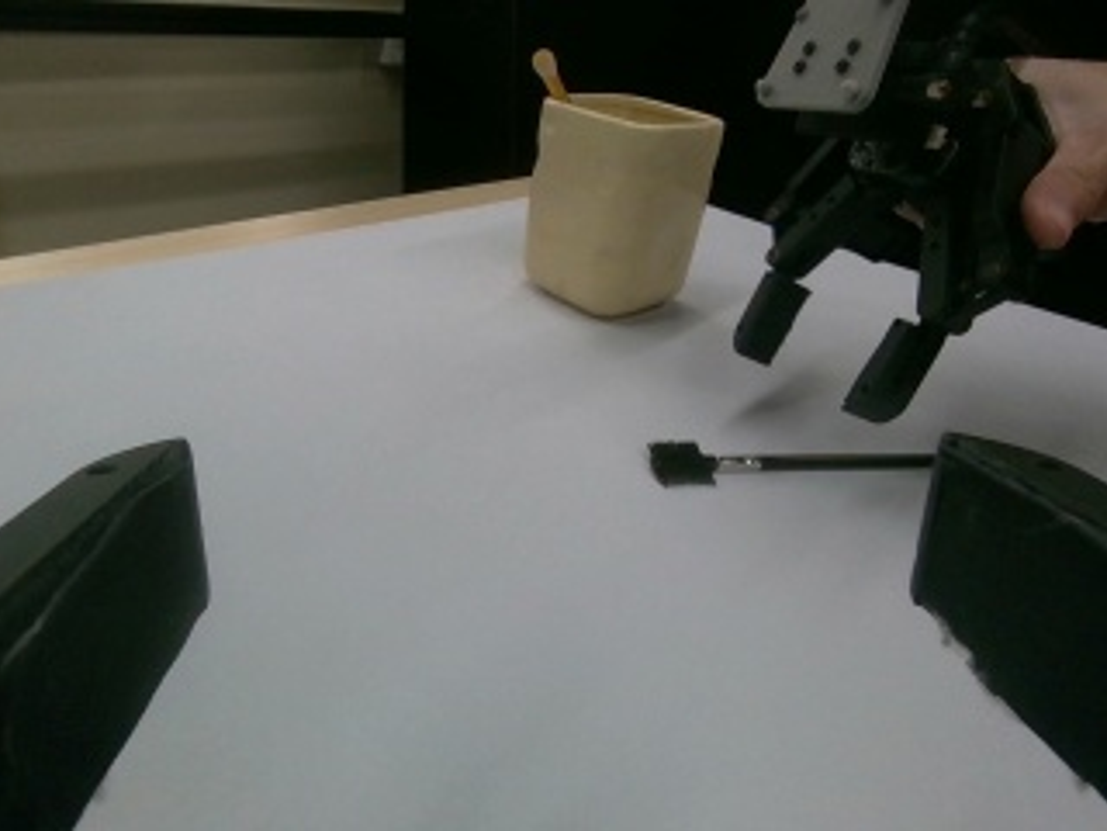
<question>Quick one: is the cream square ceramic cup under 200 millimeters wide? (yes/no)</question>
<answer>yes</answer>
